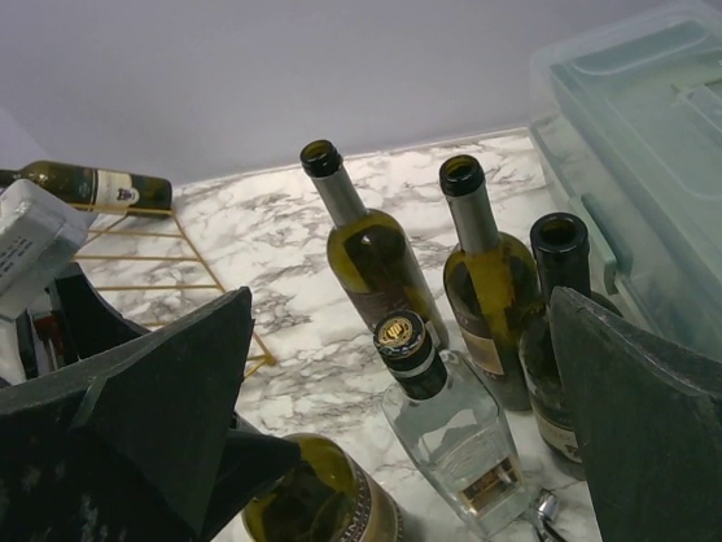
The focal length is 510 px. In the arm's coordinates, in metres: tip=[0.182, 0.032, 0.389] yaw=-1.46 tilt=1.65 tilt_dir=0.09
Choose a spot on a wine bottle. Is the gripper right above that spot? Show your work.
Wine bottle: at (376, 269)
Where the gripper would land: (502, 500)
Error right in the picture ≈ -0.087 m
Error up in the picture ≈ 0.196 m
Picture right, in the arm's axes = (cos(yaw), sin(yaw)) = (cos(-1.46), sin(-1.46)) = (0.111, -0.994)
Picture up, in the arm's axes = (-sin(yaw), cos(yaw)) = (0.994, 0.111)
Move = error right × picture right + error up × picture up = -0.087 × (0.111, -0.994) + 0.196 × (0.994, 0.111) = (0.185, 0.108) m
Goal = tip + move = (0.182, 0.032) + (0.185, 0.108) = (0.367, 0.140) m
Length of the move = √(0.185² + 0.108²) = 0.214 m
Lined up (within 0.02 m)? 0.214 ≥ 0.02, so no
